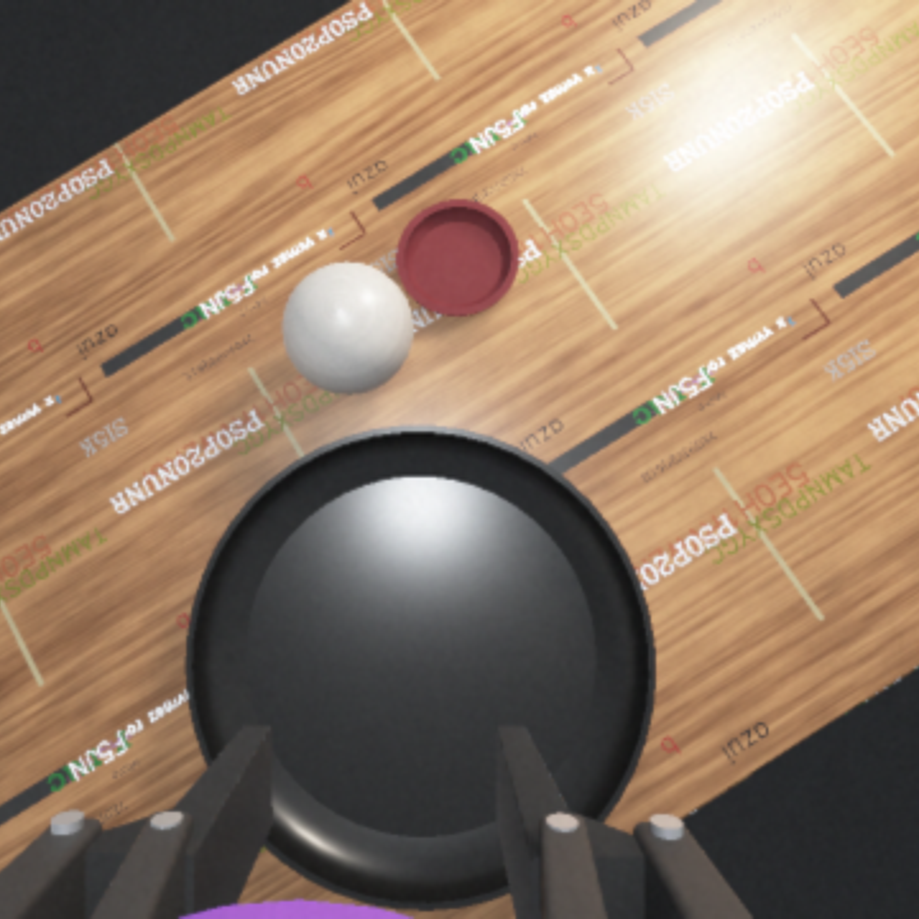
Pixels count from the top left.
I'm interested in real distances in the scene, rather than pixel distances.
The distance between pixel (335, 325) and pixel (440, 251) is 0.108 meters.
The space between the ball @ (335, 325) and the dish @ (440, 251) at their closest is 0.014 meters.
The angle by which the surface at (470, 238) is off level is 1 deg.
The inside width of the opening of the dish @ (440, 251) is 0.062 meters.
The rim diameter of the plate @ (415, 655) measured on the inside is 0.233 meters.
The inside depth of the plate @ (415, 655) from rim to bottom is 0.026 meters.
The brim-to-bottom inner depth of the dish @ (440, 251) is 0.008 meters.
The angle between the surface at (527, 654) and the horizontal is 0 deg.
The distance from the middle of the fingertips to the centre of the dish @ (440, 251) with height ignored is 0.225 meters.
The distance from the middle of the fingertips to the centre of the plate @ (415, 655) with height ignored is 0.005 meters.
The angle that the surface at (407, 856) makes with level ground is 31 deg.
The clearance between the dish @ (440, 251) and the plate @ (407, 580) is 0.070 meters.
